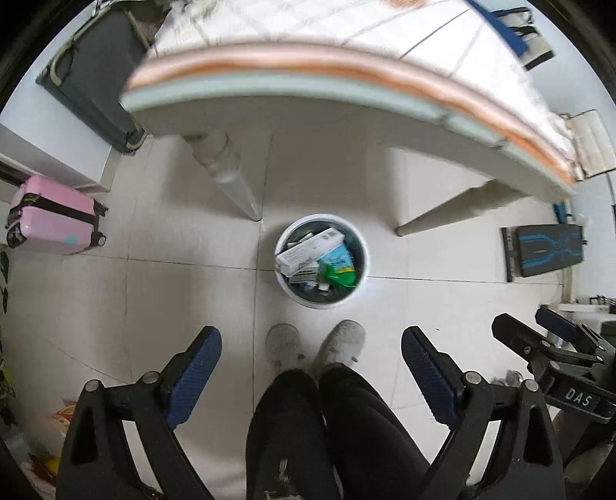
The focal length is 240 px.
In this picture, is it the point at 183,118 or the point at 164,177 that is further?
the point at 164,177

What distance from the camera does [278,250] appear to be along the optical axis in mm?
603

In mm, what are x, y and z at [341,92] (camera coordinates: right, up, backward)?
(26, 144, -164)

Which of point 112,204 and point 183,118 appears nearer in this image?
point 183,118

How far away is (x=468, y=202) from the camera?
18.39 inches

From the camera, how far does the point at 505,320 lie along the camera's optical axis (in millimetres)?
116

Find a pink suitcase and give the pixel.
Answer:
(54,215)

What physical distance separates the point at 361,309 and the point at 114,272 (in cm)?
106.2

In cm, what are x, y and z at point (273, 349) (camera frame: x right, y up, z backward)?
(-13.3, -31.3, -78.9)

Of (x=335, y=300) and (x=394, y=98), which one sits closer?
(x=394, y=98)

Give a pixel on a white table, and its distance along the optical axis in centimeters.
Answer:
[347, 104], 17.6 centimeters

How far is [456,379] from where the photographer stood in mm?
72

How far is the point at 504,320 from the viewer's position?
0.117 meters

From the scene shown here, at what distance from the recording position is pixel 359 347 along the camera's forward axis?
81.9 cm

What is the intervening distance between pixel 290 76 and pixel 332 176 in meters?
0.772

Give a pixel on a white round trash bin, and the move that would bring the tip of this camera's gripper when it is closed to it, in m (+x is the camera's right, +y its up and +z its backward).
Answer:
(362,269), offset (0.137, 0.012, -0.490)

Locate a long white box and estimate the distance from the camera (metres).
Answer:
(308, 252), 0.586 metres

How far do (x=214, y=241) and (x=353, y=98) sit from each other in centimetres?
77.6

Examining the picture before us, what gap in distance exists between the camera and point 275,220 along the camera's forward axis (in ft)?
2.827

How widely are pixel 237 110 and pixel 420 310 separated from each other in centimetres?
95.2

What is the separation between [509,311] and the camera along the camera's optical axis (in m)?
0.970
